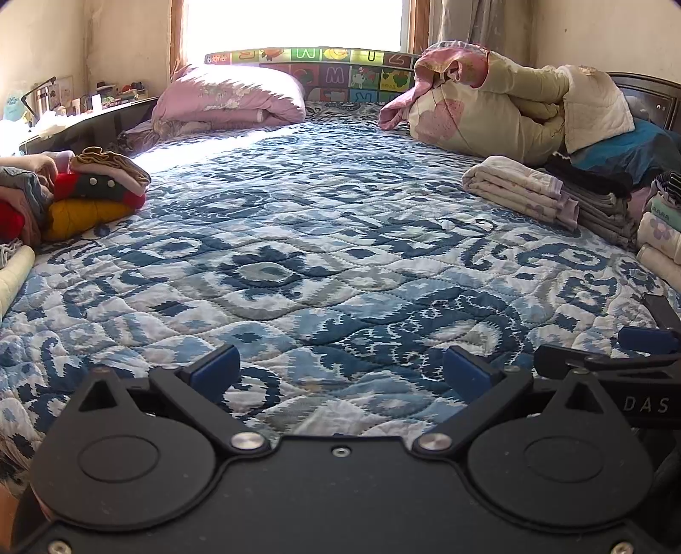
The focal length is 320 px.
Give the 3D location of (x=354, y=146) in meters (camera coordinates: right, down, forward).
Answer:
(0.037, -0.388, 0.911)

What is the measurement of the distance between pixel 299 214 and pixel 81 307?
328 mm

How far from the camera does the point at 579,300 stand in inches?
12.36

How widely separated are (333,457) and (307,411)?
0.17 metres

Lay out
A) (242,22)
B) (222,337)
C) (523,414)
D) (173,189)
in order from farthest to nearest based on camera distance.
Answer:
(242,22) → (173,189) → (222,337) → (523,414)

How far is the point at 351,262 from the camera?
1.185 ft

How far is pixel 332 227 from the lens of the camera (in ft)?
1.42

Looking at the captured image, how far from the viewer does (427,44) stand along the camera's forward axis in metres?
1.46

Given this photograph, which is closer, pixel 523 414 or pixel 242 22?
pixel 523 414

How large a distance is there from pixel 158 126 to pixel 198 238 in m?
1.19

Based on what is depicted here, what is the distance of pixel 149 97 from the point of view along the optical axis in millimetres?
1485

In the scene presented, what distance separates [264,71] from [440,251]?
4.341 ft

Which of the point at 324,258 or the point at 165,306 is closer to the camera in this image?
the point at 165,306

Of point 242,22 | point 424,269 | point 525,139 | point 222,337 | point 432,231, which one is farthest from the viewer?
point 242,22

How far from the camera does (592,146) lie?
72.8 cm

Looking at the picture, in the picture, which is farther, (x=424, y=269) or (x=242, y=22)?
(x=242, y=22)

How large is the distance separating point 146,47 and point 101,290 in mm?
2012

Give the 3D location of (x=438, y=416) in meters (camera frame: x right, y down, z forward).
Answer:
(0.070, 0.103, 0.206)

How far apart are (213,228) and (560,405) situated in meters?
0.43

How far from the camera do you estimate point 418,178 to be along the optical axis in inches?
25.03

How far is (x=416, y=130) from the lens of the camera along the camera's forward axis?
42.39 inches

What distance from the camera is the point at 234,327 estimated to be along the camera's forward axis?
263 mm

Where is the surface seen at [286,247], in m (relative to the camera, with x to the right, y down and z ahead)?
(-0.067, -0.033, 0.376)
